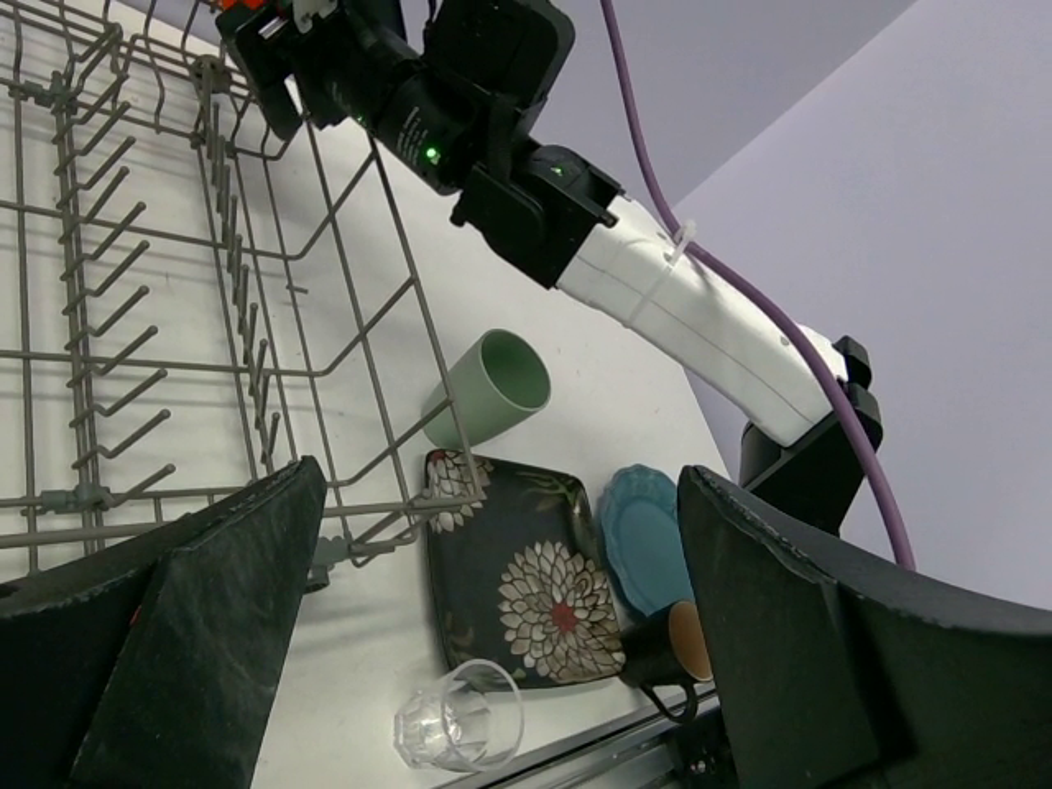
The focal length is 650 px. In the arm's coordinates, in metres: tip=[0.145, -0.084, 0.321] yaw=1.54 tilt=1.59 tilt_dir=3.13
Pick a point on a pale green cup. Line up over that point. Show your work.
Pale green cup: at (516, 370)
Where the gripper would land: (119, 727)
Error right in the picture ≈ 0.187 m
Error up in the picture ≈ 0.309 m
Picture right, in the arm's axes = (cos(yaw), sin(yaw)) = (cos(1.54), sin(1.54)) = (0.031, 1.000)
Picture up, in the arm's axes = (-sin(yaw), cos(yaw)) = (-1.000, 0.031)
Move = error right * picture right + error up * picture up = 0.187 * (0.031, 1.000) + 0.309 * (-1.000, 0.031) = (-0.303, 0.197) m
Target = tip + move = (0.145, -0.084) + (-0.303, 0.197) = (-0.158, 0.113) m
Distance to move = sqrt((-0.303)^2 + 0.197^2) = 0.361 m
Lined up already (within 0.02 m)? 0.361 >= 0.02, so no
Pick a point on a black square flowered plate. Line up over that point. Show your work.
Black square flowered plate: at (520, 584)
Where the gripper would land: (119, 727)
Error right in the picture ≈ 0.257 m
Error up in the picture ≈ 0.156 m
Picture right, in the arm's axes = (cos(yaw), sin(yaw)) = (cos(1.54), sin(1.54)) = (0.031, 1.000)
Picture up, in the arm's axes = (-sin(yaw), cos(yaw)) = (-1.000, 0.031)
Move = error right * picture right + error up * picture up = 0.257 * (0.031, 1.000) + 0.156 * (-1.000, 0.031) = (-0.148, 0.262) m
Target = tip + move = (0.145, -0.084) + (-0.148, 0.262) = (-0.003, 0.178) m
Distance to move = sqrt((-0.148)^2 + 0.262^2) = 0.301 m
Lined up already (within 0.02 m)? 0.301 >= 0.02, so no
